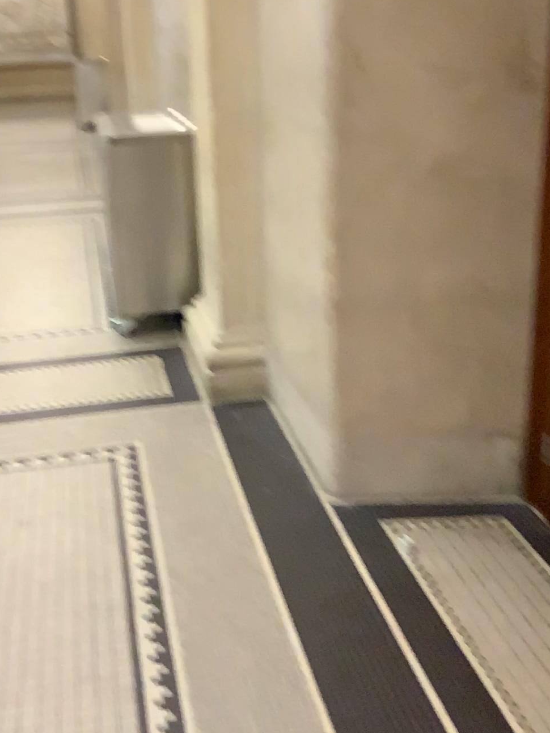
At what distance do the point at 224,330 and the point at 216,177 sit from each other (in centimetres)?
65

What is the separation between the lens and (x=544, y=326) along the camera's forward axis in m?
2.72

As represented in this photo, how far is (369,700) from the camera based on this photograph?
215 cm

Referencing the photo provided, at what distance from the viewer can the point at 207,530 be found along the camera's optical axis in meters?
2.85

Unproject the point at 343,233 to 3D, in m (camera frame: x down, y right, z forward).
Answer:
(-0.39, 0.20, 2.67)

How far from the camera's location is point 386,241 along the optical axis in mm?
2688

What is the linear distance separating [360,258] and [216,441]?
3.51ft

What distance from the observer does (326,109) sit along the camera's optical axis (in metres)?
2.58

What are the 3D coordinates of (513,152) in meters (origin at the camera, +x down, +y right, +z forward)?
(-0.61, 0.68, 2.59)

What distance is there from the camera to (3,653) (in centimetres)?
231

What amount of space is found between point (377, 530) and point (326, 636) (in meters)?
0.54

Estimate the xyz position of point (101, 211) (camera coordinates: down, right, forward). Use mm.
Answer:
(-743, -835, 4296)

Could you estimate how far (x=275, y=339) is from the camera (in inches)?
136

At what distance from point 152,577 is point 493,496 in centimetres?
113

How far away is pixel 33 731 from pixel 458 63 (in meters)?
2.01

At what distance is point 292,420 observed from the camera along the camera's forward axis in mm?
3384

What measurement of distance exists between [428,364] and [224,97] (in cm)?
148

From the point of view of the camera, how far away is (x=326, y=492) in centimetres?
303
